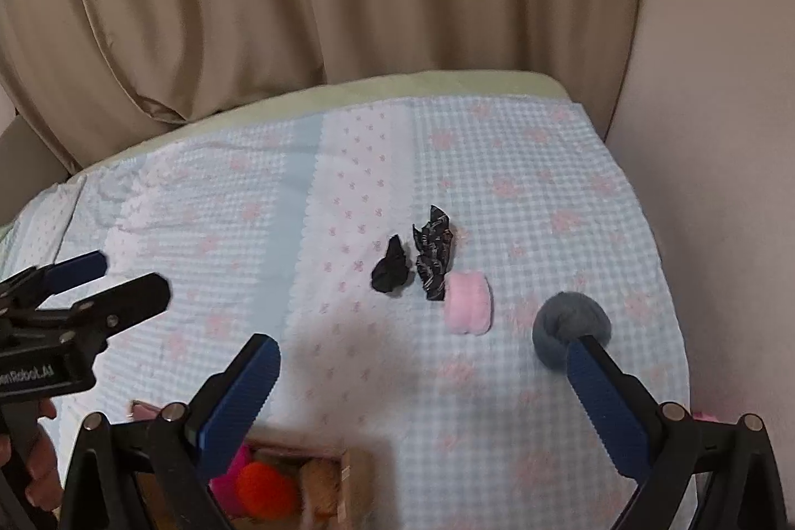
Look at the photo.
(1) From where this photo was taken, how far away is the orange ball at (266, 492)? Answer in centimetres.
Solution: Close to 25.5 centimetres.
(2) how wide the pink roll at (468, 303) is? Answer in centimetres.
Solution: I'd say 5.9 centimetres.
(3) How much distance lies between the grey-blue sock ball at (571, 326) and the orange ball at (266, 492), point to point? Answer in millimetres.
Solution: Somewhere around 373 millimetres.
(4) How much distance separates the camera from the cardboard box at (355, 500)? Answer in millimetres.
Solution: Roughly 245 millimetres.
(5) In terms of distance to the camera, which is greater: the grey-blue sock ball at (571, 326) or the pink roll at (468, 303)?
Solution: The pink roll is deeper.
